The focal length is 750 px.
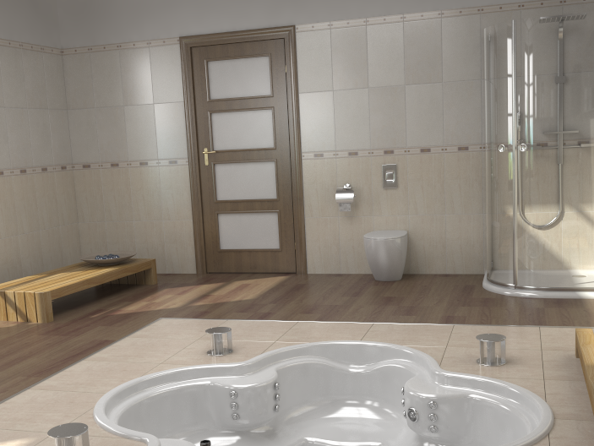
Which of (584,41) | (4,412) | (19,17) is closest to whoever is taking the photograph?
(4,412)

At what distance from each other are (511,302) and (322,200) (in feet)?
6.60

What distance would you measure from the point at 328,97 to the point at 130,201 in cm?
212

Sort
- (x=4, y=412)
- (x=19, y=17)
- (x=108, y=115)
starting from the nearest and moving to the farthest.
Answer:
1. (x=4, y=412)
2. (x=19, y=17)
3. (x=108, y=115)

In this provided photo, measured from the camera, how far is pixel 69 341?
4.67 meters

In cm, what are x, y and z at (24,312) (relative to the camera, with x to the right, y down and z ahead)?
(-194, 63, 528)

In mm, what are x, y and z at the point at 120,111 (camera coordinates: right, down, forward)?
(-1633, -1032, 6960)

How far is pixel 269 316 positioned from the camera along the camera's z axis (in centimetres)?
508

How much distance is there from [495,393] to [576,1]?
11.7 feet

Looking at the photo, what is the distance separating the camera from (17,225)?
6354 millimetres

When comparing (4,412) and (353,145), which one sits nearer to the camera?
(4,412)

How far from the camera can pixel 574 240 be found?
5.14m

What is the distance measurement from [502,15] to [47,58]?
397 centimetres

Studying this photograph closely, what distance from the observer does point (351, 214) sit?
21.2 ft

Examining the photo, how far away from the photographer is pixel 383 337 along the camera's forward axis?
14.4ft

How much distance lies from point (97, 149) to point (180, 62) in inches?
46.0

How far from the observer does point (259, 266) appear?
6.77 meters

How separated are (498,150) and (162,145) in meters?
3.06

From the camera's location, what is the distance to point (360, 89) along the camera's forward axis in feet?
20.7

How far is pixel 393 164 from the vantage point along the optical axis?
6297 mm

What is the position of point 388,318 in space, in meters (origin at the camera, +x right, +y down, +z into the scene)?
(0.59, 0.62, 4.84)

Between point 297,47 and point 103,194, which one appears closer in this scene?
point 297,47

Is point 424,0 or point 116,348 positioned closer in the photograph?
point 116,348
